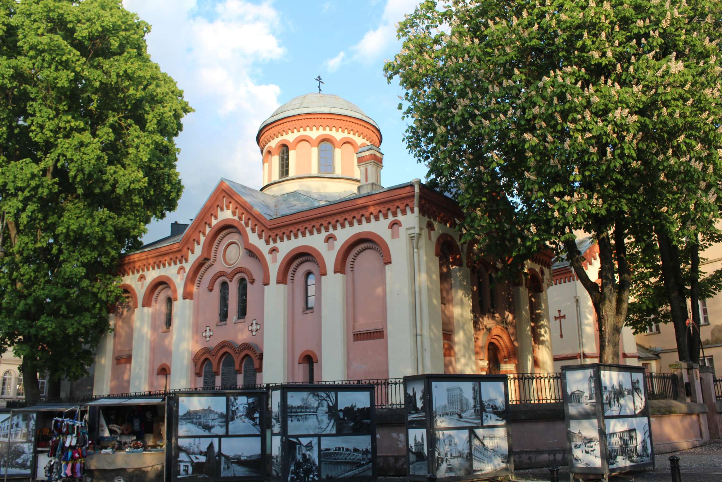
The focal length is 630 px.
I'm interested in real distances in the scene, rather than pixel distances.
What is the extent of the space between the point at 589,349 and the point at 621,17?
19.5m

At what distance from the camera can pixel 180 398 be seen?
1345 centimetres

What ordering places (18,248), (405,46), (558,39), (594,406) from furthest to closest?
(18,248) → (405,46) → (558,39) → (594,406)

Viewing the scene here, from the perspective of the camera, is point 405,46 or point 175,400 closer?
point 175,400

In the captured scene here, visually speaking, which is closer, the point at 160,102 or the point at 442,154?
the point at 442,154

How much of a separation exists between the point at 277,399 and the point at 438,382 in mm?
3237

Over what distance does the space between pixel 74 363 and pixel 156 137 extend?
9459 mm

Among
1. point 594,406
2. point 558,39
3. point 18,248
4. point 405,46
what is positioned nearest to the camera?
point 594,406

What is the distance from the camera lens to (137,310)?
87.5 ft

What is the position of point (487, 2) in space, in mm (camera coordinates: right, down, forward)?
(3521, -6636, 17656)

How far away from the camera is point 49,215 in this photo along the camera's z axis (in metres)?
23.8

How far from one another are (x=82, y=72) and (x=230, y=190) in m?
6.82

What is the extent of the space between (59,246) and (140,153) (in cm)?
466

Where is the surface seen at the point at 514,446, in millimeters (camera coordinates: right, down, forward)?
(3785, 5051, 15648)

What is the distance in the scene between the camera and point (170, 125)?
2589cm

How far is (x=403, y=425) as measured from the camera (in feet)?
52.5

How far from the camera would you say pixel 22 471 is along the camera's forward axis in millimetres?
15914

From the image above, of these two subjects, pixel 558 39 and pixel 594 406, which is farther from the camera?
pixel 558 39

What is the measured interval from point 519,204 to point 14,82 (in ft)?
59.1

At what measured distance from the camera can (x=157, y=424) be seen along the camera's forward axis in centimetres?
1631

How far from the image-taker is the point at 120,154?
25.3m

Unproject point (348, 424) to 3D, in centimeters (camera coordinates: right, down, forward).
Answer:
(-25, 379, 1309)

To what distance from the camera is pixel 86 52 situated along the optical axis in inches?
977
